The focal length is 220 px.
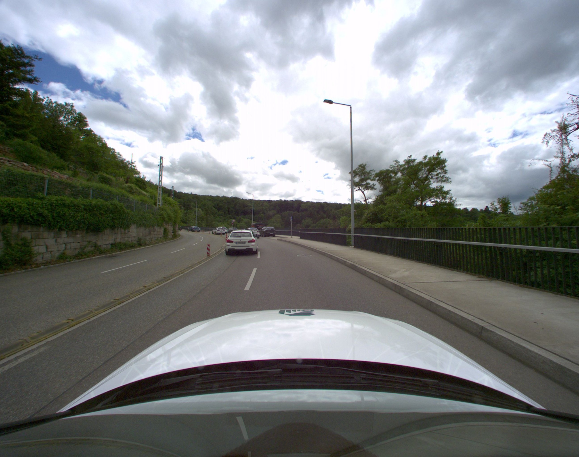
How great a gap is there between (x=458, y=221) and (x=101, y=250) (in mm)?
23086

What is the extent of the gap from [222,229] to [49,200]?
35.4 meters

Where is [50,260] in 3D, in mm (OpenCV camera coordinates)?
(-10938, 1503, 9747)

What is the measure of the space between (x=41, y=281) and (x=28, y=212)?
12.1 ft

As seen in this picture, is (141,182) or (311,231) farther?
(141,182)

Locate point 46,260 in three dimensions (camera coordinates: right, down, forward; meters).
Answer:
(-10.92, 1.44, 9.58)

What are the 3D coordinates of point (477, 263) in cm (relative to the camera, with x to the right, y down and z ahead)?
(504, 98, 594)

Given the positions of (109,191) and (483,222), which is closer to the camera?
(483,222)

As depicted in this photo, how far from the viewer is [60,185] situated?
10.9 m

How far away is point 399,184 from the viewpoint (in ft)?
73.2

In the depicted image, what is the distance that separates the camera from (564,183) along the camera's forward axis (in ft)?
18.7

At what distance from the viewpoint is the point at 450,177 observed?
15665 millimetres

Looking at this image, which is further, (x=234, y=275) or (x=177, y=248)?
(x=177, y=248)

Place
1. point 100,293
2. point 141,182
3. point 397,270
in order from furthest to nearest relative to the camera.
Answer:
1. point 141,182
2. point 397,270
3. point 100,293

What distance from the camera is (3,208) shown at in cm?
778

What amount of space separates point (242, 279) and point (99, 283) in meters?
4.23

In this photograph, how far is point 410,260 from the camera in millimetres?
8496

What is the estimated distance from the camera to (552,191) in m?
6.73

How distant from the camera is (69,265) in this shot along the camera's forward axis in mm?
9718

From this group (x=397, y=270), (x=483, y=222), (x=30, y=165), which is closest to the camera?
(x=397, y=270)

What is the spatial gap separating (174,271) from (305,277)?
5094mm

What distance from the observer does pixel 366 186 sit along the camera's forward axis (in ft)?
81.7

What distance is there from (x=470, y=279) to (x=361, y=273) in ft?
9.23
